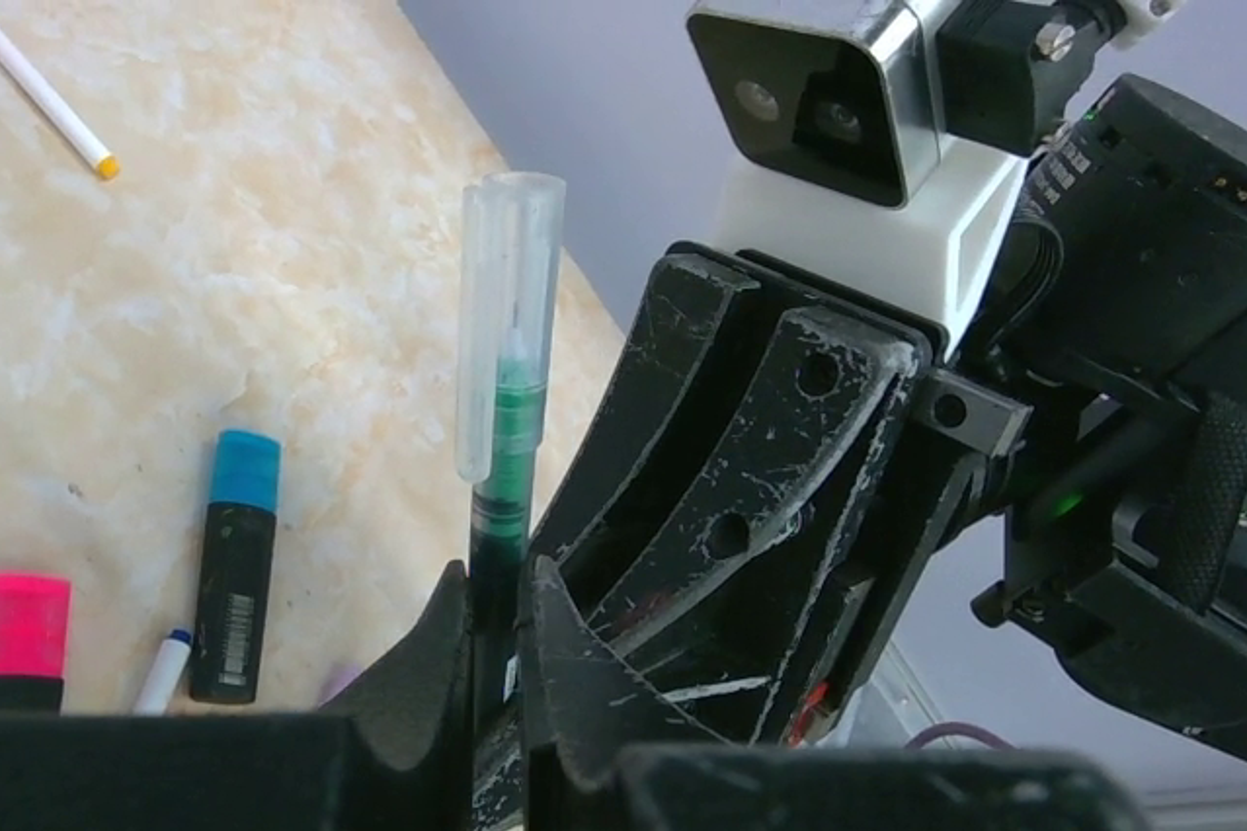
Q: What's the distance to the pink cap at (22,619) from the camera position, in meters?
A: 0.26m
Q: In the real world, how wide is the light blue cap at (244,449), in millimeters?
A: 25mm
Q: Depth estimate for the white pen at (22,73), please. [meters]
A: 0.34m
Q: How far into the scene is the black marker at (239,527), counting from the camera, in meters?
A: 0.32m
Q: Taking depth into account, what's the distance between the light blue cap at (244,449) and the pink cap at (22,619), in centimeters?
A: 10cm
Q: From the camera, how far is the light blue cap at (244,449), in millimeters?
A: 335mm
